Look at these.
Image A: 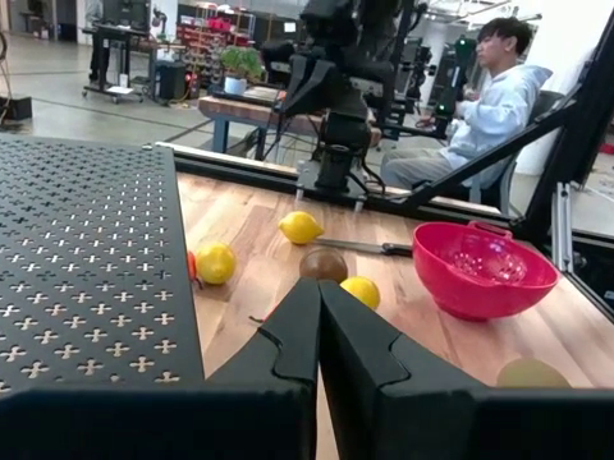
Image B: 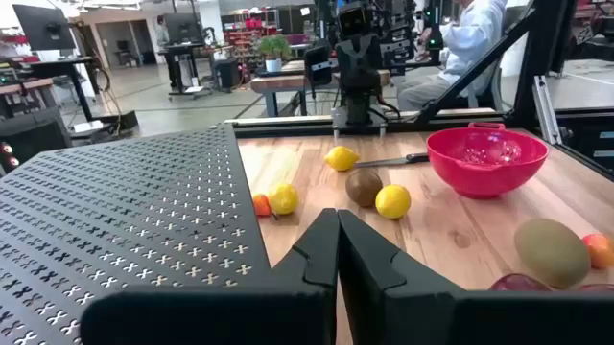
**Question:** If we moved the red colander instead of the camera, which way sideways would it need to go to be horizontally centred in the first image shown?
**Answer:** left

